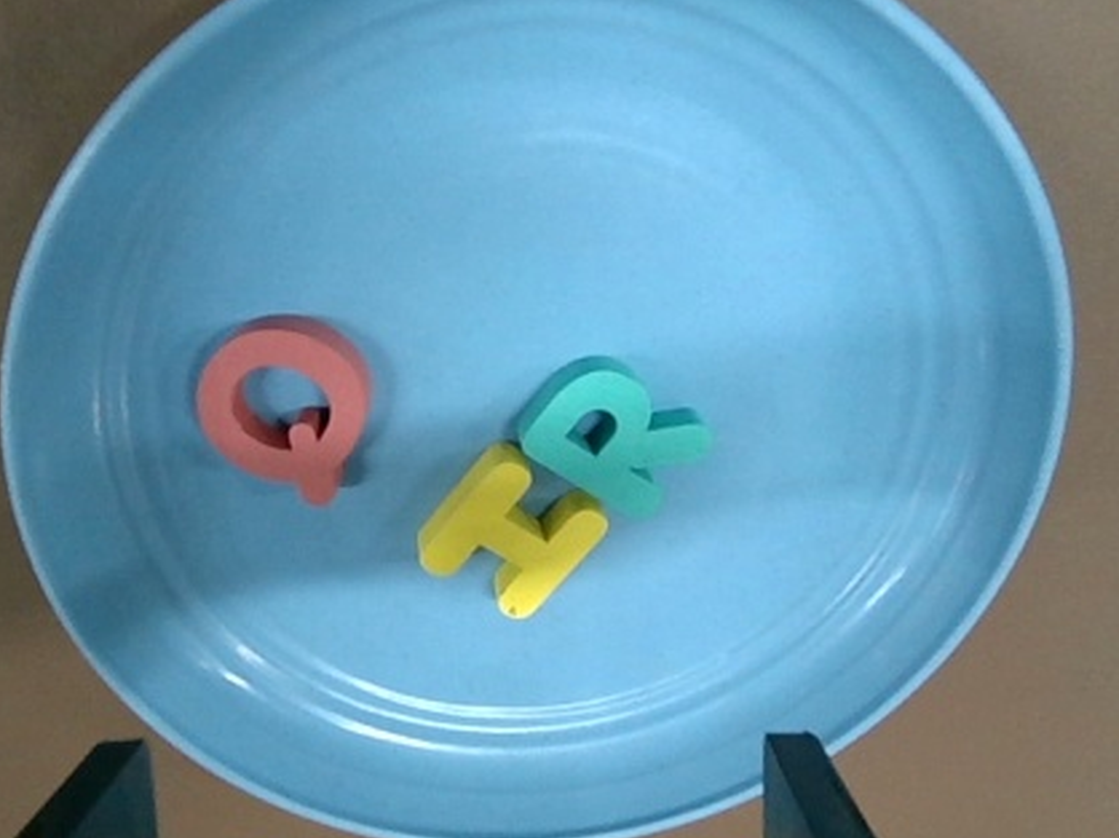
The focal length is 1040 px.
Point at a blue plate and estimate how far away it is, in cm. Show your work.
Pixel: (796, 129)
Edge pixels: (1, 374), (1072, 374)
Size in pixels = 1072 - 1 = 1071 px
Physical size ≈ 18.8 cm
Distance = focal length * physical size / size in pixels = 1040 * 18.8 / 1071 = 18.3 cm
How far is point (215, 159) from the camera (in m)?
0.177
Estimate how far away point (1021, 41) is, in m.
0.190
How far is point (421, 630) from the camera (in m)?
0.228
